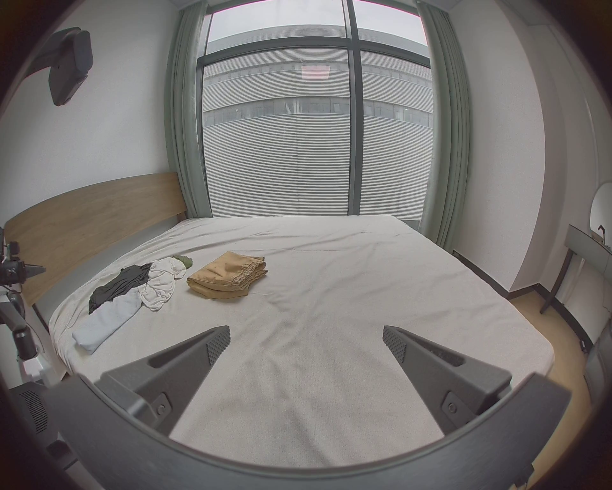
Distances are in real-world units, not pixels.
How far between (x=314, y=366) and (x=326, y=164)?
4.776ft

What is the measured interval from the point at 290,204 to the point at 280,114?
812 mm

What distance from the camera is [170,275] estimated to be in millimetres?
537

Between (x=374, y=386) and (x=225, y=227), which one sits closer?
(x=374, y=386)

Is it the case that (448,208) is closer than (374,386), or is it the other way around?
(374,386)

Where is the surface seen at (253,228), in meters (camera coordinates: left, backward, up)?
(0.346, -1.088, 0.119)

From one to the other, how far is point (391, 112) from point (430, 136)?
1.347ft

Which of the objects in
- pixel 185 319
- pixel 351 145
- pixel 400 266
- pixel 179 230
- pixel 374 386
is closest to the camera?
pixel 374 386

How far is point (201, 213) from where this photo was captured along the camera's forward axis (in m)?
1.417

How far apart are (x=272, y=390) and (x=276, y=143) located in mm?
1581

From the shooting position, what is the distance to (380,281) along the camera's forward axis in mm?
543

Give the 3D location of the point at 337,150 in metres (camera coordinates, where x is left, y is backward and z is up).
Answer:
(-0.280, -1.318, 0.836)

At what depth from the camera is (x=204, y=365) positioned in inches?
2.45

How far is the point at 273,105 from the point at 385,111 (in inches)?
37.55

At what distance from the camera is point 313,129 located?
124.7cm

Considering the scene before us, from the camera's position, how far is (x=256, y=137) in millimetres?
1274

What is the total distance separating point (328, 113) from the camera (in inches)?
46.58

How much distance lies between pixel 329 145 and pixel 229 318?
1.458 m

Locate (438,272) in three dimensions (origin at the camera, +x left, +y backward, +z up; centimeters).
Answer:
(-54.9, -56.5, -10.9)

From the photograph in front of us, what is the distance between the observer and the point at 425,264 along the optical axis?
0.631 m

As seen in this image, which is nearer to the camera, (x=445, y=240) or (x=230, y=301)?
(x=230, y=301)

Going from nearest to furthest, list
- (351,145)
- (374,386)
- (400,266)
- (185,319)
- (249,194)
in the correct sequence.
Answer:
(374,386) → (185,319) → (400,266) → (351,145) → (249,194)

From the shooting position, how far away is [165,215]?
3.688 feet
